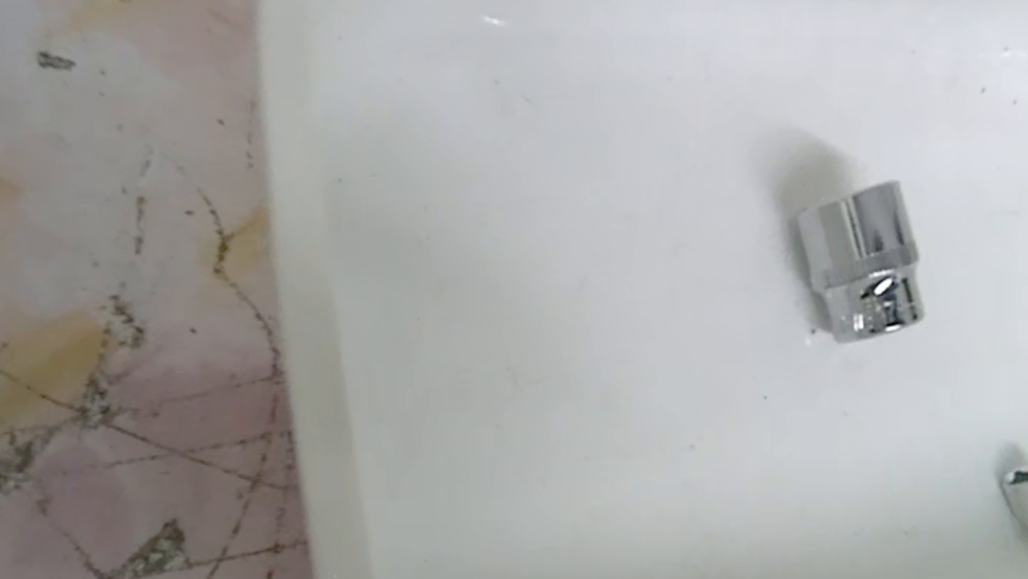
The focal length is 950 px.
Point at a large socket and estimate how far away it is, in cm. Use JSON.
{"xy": [859, 271], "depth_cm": 21.1}
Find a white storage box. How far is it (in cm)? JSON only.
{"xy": [420, 386], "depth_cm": 17.4}
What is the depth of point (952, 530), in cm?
22.9
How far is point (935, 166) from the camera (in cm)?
23.9
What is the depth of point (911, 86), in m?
0.24
